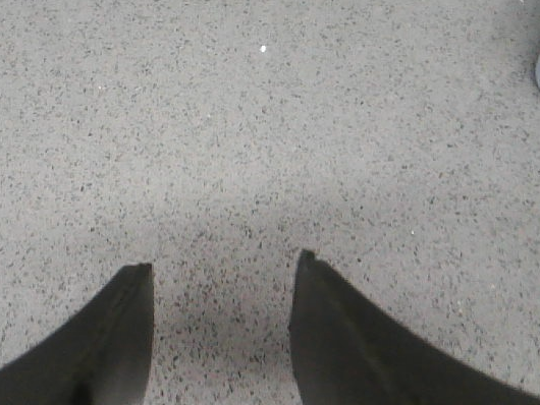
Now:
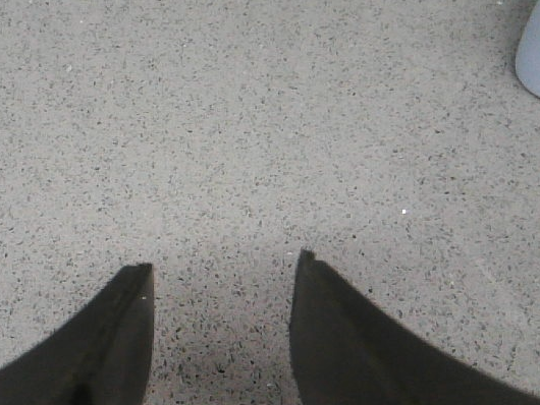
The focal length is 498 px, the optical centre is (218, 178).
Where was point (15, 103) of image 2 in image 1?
[1, 112]
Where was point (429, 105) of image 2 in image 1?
[442, 116]
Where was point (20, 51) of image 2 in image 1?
[5, 53]
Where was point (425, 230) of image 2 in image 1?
[434, 255]
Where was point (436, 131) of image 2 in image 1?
[448, 146]
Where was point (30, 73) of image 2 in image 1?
[16, 79]
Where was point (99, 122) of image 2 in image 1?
[90, 133]
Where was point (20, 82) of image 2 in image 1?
[6, 89]
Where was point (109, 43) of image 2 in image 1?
[100, 44]
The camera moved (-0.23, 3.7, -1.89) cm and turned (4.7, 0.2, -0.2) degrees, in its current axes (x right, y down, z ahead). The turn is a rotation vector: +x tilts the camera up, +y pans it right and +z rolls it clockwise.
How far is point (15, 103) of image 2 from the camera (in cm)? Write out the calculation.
In image 1: (1, 112)
Lens distortion: small
With the camera's turn undone = (1, 112) rotated by (-4.7, -0.2, 0.2) degrees = (1, 152)
Disparity in y = 152 - 103 = 49 px
Pixels from centre = 152 - 178 = -26 px
Depth = (focal length * move down - pixels from centre * move ahead) / disparity = (498 * 3.7 - (-26) * (-1.89)) / 49 = (1842.6 - 49.14) / 49 = 1793.46 / 49 = 36.6 cm
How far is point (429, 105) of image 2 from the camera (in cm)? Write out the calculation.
In image 1: (442, 116)
Lens distortion: small
With the camera's turn undone = (442, 116) rotated by (-4.7, -0.2, 0.2) degrees = (439, 158)
Disparity in y = 158 - 105 = 53 px
Pixels from centre = 158 - 178 = -20 px
Depth = (focal length * move down - pixels from centre * move ahead) / disparity = (498 * 3.7 - (-20) * (-1.89)) / 53 = (1842.6 - 37.8) / 53 = 1804.8 / 53 = 34.1 cm
